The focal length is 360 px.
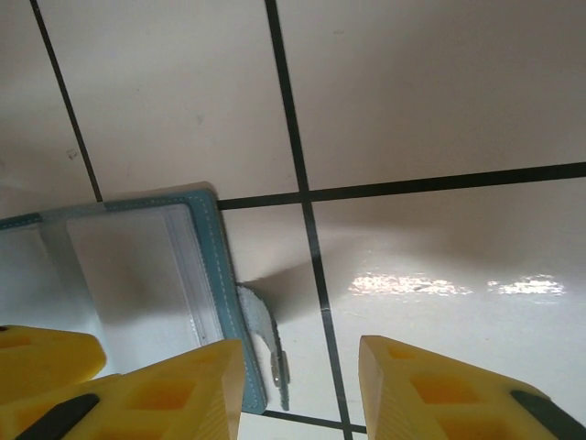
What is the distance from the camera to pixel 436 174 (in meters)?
0.107

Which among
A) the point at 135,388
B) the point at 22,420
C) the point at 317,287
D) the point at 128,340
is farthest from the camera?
the point at 128,340

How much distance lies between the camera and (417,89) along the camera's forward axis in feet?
0.334

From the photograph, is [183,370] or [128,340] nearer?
[183,370]

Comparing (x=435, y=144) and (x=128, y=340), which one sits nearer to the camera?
(x=435, y=144)

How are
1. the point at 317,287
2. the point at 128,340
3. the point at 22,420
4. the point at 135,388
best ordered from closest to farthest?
the point at 135,388
the point at 22,420
the point at 317,287
the point at 128,340

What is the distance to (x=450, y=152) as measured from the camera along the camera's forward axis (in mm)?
104

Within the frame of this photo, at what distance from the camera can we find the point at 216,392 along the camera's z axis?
67mm

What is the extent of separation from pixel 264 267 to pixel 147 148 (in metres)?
0.066

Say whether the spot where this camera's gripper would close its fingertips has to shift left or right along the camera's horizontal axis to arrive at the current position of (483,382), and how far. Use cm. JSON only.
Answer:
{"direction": "right", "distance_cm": 3.3}

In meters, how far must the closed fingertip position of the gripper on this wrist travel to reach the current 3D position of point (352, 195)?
0.054

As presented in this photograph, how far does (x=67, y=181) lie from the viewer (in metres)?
0.168

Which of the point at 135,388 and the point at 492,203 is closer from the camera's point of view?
the point at 135,388

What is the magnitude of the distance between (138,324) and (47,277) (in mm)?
65

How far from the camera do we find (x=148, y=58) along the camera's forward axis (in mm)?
131

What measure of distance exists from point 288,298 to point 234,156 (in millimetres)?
58

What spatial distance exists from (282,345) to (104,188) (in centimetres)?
10.4

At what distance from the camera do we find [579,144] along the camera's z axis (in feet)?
0.301

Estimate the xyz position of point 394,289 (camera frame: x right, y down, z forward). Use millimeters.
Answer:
(35, 22, 123)

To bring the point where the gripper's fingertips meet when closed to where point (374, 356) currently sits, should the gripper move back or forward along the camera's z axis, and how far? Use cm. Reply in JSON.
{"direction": "back", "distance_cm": 1.7}

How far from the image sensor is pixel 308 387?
15.2 centimetres

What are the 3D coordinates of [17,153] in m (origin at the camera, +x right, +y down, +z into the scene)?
(-0.134, -0.034, 0.175)

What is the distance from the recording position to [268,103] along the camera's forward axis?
119 millimetres

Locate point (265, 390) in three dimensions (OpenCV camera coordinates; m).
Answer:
(-0.012, 0.075, 0.162)

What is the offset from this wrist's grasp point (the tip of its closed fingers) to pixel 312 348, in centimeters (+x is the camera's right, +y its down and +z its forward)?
(0.6, 1.6, 5.2)

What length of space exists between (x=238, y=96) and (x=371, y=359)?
9.2 centimetres

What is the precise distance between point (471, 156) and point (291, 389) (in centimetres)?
11.7
